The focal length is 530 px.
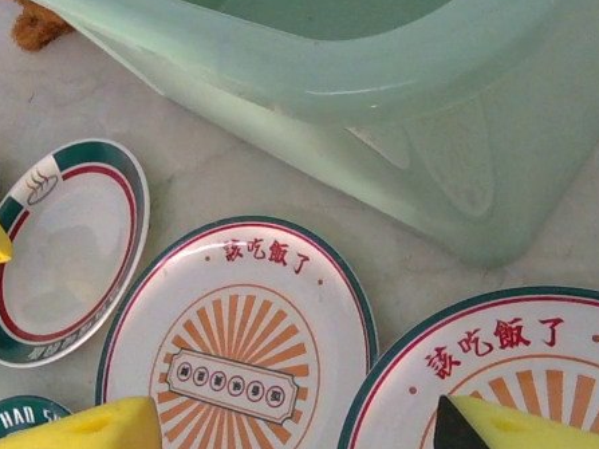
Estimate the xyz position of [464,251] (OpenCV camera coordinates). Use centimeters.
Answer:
(8.0, 1.3, 25.7)

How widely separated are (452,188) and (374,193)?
61mm

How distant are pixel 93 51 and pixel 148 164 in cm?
17.5

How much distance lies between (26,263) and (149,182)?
0.128 meters

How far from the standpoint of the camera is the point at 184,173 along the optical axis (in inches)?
15.08

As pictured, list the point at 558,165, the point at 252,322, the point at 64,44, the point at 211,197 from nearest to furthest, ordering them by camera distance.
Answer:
1. the point at 558,165
2. the point at 252,322
3. the point at 211,197
4. the point at 64,44

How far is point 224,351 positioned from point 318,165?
0.123 metres

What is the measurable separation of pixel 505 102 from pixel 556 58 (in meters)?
0.027

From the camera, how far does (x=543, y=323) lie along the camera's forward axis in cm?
23.1

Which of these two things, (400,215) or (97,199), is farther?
(97,199)

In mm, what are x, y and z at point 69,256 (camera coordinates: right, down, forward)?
(-178, 25, 402)

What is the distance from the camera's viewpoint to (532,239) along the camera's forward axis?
25.4 cm

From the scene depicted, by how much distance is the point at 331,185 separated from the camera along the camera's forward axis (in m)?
0.309

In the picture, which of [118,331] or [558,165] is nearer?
[558,165]

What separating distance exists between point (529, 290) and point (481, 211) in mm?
51

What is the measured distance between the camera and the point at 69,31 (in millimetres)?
535

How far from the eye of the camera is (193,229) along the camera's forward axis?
0.358 meters

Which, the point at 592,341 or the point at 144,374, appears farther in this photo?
the point at 144,374

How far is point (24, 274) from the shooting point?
417 mm

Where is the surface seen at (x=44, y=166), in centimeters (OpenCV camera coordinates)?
(-21.4, -4.8, 43.6)

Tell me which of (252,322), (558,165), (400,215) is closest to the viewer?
(558,165)

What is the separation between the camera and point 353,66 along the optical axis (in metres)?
0.105

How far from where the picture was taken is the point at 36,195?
1.451 feet
